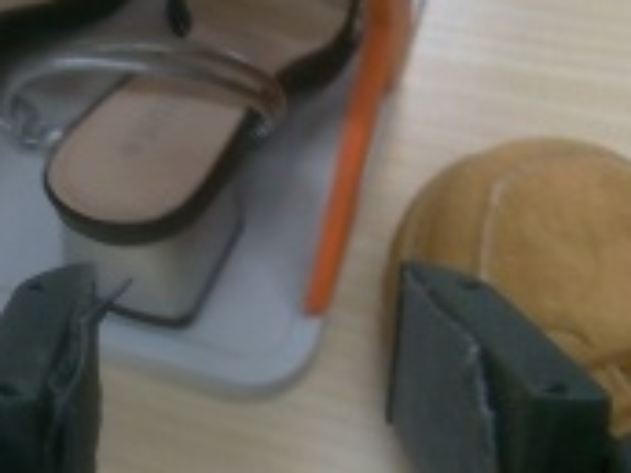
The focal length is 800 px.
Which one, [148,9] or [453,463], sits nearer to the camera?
[453,463]

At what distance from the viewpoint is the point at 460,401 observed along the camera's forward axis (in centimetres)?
8.6

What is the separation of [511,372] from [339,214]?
17.5 cm

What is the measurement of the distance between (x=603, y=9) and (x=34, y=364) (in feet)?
1.14

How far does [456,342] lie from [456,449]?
0.037ft

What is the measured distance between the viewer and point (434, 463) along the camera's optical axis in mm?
93

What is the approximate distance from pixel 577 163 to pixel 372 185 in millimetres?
93

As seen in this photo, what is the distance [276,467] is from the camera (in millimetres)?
247

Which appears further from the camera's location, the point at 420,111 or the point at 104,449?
the point at 420,111

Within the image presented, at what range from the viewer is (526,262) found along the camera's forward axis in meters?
0.21

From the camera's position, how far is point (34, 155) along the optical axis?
30.4 centimetres

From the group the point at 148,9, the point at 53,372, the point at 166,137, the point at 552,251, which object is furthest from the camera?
the point at 148,9

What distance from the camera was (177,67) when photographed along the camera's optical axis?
26.2cm

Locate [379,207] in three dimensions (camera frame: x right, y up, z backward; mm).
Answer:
(22, 11, -306)

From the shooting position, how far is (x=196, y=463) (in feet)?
0.81

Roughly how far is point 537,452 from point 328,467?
0.18m

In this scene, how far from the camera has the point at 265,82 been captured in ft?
0.87

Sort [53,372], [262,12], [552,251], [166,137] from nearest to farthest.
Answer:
[53,372]
[552,251]
[166,137]
[262,12]

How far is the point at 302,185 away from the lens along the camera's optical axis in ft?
0.98

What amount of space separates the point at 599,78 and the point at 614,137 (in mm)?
31

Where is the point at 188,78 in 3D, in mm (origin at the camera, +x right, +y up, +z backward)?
(-42, 51, -259)

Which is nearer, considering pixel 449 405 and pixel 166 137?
pixel 449 405

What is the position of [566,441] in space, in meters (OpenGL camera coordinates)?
(0.022, -0.018, -0.075)
